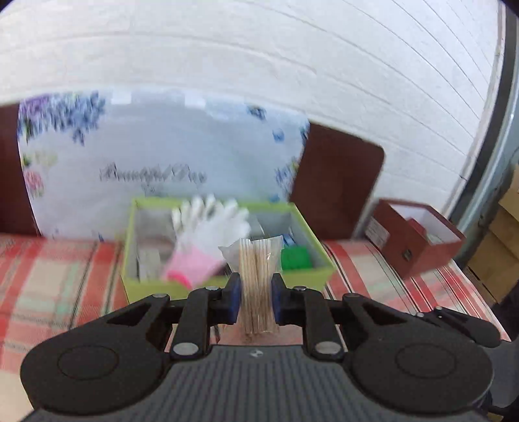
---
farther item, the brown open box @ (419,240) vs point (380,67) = the brown open box @ (419,240)
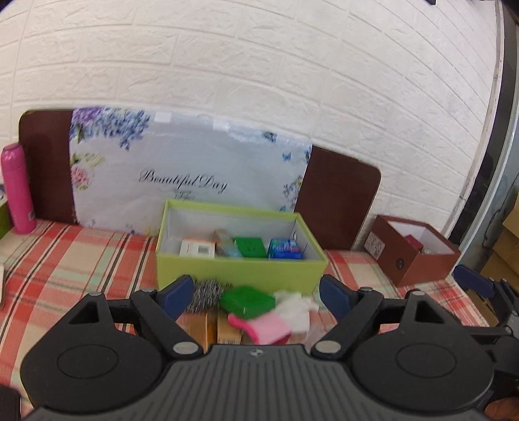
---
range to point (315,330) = 369mm
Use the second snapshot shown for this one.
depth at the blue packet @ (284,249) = 453mm
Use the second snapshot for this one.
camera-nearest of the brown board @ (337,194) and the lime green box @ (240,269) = the lime green box
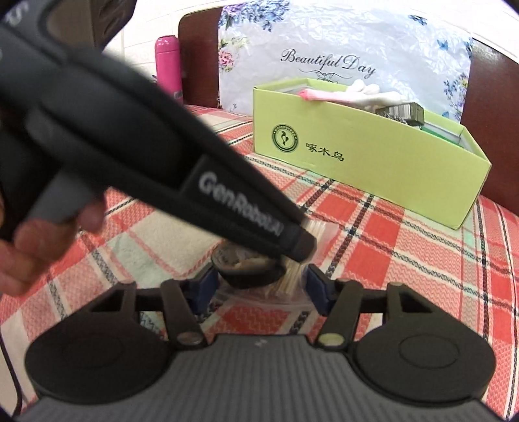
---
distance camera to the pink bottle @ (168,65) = 478mm
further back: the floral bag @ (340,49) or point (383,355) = the floral bag @ (340,49)
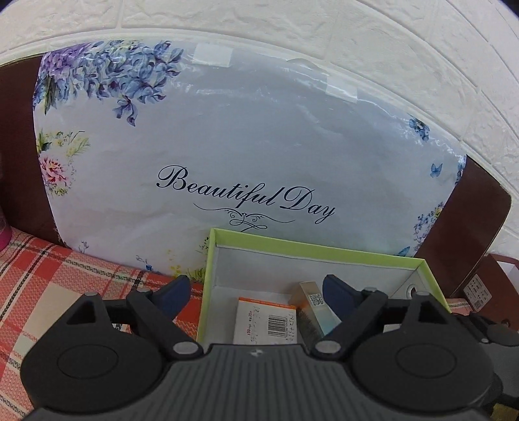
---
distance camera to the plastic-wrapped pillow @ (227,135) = 189mm
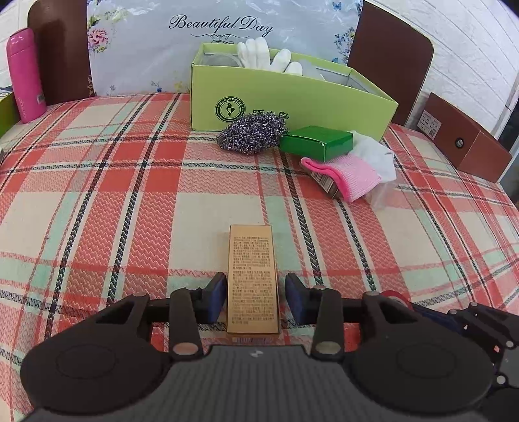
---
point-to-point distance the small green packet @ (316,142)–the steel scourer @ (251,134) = 70mm
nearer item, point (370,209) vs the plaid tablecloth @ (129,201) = the plaid tablecloth @ (129,201)
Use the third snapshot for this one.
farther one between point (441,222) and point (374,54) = point (374,54)
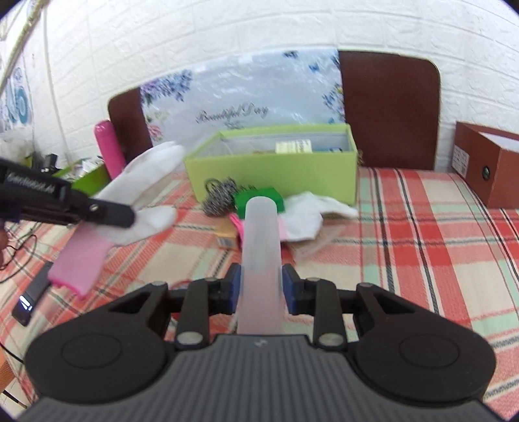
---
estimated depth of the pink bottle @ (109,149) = 577mm
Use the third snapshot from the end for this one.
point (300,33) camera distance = 158mm
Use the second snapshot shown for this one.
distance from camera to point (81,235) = 407mm
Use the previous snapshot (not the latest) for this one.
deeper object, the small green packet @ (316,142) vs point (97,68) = point (97,68)
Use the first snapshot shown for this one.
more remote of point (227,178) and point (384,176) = point (384,176)
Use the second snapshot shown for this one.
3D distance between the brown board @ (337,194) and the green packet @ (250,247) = 234mm
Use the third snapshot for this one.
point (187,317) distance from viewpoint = 67mm
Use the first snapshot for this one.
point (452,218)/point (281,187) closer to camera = point (281,187)
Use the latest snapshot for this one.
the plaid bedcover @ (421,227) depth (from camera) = 290mm
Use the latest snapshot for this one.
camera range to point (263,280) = 127mm
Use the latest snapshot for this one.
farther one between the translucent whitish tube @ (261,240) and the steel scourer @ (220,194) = the steel scourer
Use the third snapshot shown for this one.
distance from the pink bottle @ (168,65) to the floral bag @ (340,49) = 397mm
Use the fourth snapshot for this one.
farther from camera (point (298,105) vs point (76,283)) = point (76,283)
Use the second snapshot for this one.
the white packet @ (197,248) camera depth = 451mm
